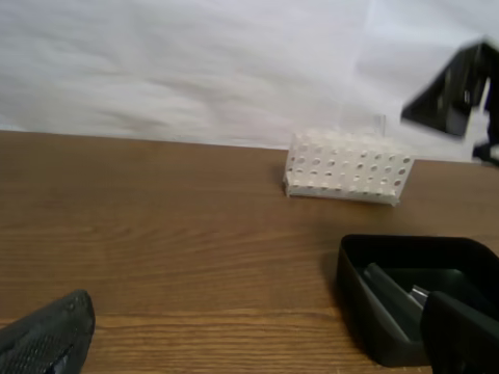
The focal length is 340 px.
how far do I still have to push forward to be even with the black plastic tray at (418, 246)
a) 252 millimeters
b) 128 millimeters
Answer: a)
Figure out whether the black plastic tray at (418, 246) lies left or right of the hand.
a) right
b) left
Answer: a)
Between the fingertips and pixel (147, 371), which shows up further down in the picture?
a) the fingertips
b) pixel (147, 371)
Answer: b)
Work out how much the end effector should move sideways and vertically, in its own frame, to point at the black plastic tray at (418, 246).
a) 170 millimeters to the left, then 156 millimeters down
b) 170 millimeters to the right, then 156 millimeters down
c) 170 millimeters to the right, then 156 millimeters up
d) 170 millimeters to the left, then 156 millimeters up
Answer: b)
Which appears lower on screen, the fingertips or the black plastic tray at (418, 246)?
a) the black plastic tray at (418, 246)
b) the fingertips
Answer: b)
